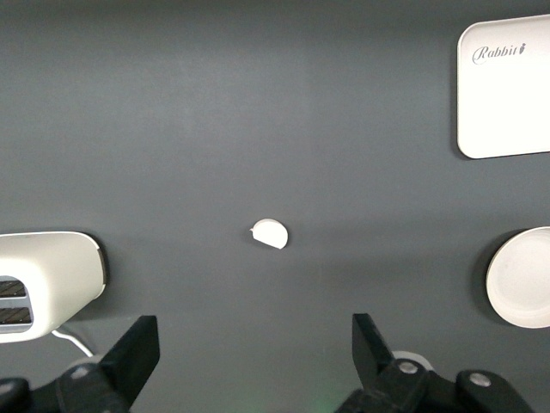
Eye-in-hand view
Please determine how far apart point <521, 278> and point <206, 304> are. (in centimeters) Approximately 60.2 centimeters
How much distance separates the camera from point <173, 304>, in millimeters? Approximately 648 millimeters
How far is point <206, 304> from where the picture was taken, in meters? Approximately 0.647 meters
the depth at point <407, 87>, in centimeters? Approximately 56.8 centimeters
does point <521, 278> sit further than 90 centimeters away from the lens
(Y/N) N
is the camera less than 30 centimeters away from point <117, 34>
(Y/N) N
